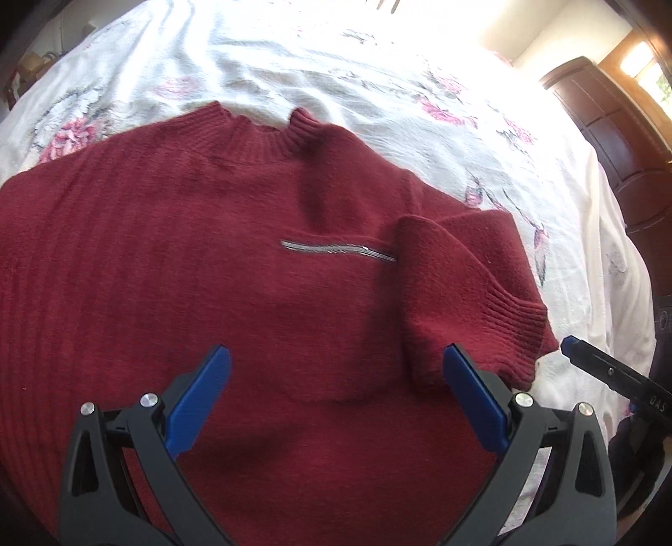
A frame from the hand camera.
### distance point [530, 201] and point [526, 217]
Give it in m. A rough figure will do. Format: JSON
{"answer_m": 0.06}

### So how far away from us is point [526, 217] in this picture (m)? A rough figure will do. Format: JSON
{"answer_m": 0.28}

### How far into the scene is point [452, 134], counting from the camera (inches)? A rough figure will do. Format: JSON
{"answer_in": 12}

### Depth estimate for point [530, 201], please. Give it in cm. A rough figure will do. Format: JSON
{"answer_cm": 31}

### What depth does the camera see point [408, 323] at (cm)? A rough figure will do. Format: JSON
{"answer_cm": 16}

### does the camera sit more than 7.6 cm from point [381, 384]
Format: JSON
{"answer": true}

